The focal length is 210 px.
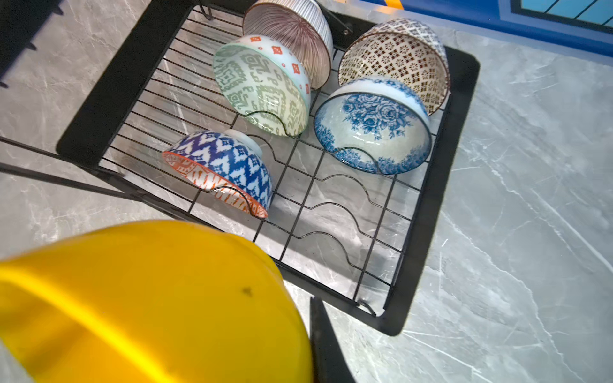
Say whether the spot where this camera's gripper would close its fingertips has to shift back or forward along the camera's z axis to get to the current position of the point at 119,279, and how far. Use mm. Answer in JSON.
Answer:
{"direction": "back", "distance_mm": 49}

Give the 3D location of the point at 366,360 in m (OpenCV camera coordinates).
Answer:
(0.076, 0.184, 0.241)

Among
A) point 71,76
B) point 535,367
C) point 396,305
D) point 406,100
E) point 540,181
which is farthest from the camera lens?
point 71,76

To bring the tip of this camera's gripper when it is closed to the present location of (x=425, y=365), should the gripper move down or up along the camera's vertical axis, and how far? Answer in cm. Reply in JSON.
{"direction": "down", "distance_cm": 13.5}

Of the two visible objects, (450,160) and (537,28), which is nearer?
(450,160)

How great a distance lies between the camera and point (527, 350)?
23.3cm

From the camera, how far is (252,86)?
0.285 m

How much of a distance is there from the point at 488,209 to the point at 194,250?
33.4 cm

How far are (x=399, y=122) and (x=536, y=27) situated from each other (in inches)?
11.55

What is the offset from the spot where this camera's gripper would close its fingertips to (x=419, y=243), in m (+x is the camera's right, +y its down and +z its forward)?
(0.120, 0.003, 0.118)

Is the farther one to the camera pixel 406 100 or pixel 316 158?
pixel 316 158

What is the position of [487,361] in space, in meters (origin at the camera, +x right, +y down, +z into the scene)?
(0.204, 0.179, 0.233)

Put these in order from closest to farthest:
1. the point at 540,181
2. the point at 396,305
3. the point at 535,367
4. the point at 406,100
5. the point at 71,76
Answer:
the point at 406,100 < the point at 396,305 < the point at 535,367 < the point at 540,181 < the point at 71,76

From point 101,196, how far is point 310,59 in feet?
1.109

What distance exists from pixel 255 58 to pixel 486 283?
1.204 ft

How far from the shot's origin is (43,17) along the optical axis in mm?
386

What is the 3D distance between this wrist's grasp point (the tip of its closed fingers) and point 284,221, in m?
0.184

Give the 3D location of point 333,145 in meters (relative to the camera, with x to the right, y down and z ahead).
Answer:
(0.044, -0.047, 0.270)

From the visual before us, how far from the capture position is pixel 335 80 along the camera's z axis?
30.9cm

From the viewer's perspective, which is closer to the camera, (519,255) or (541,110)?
(519,255)

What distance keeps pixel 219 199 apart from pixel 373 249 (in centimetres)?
20.7

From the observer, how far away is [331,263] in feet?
0.865

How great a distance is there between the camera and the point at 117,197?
30.1 centimetres

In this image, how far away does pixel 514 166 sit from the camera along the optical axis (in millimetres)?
274

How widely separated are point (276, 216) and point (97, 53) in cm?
40.1

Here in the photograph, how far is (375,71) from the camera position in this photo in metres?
0.269

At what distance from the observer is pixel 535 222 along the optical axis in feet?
0.848
